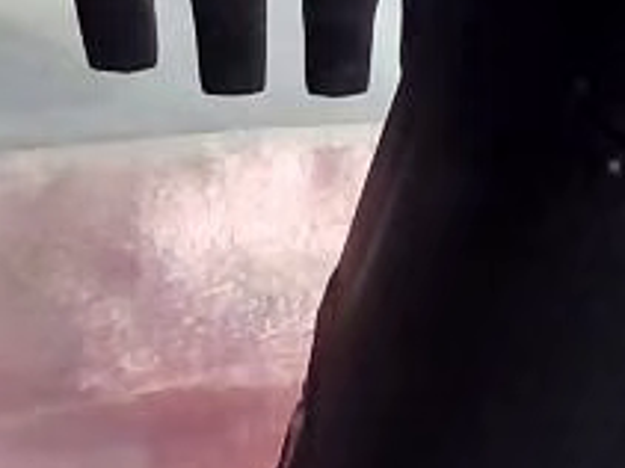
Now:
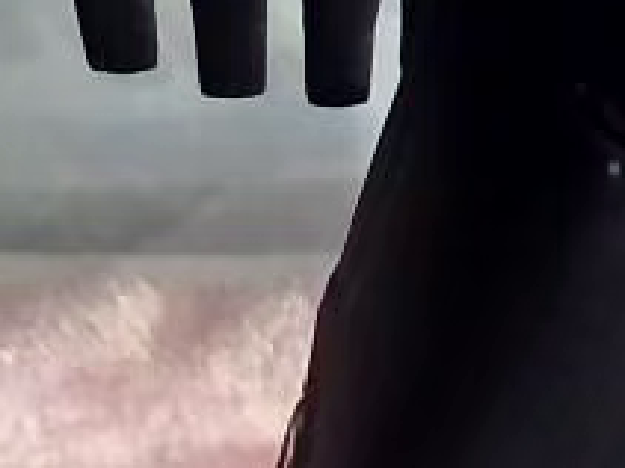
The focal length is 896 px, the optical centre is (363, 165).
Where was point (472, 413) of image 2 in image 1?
on the gripper
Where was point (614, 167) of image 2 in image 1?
on the gripper
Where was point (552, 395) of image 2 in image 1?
on the gripper
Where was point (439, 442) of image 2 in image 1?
on the gripper
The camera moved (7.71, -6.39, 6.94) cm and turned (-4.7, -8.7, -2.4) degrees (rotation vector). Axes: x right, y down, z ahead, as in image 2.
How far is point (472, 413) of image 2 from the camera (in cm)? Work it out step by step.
In image 1: it moves with the camera, so can't triangulate
Depth by eye: about 5.5 cm
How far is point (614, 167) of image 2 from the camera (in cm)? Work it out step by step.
In image 1: it moves with the camera, so can't triangulate
Depth by eye: about 4.6 cm
